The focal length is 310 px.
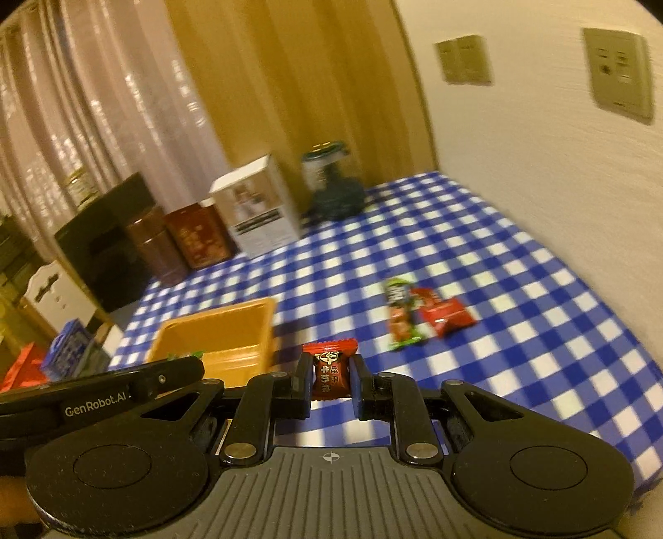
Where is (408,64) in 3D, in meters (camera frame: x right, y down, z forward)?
(0.187, -0.532, 0.583)

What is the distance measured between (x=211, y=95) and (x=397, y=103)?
44.0cm

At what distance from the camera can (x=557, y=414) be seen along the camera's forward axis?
226mm

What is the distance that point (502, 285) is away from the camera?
0.385 meters

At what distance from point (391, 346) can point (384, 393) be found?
0.290m

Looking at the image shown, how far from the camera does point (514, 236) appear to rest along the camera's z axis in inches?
17.63

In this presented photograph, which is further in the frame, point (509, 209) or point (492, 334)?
point (509, 209)

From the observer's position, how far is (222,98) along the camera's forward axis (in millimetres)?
584

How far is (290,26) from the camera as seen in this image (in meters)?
0.506

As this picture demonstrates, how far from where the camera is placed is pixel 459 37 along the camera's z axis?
36.8 cm

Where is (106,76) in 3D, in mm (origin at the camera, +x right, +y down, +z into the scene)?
(-1184, -1114, 1018)

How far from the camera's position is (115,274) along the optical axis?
87.0 cm

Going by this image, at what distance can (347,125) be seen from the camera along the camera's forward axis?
0.666m

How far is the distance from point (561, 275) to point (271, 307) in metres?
0.417

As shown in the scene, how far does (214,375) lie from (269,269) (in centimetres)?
25.8

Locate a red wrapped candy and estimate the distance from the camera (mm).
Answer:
(328, 367), 134 mm

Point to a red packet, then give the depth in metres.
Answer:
(448, 315), 0.347 metres

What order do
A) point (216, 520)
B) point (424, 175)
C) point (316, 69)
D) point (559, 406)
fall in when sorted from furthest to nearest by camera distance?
point (424, 175) > point (316, 69) > point (559, 406) > point (216, 520)

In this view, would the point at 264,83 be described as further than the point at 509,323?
Yes
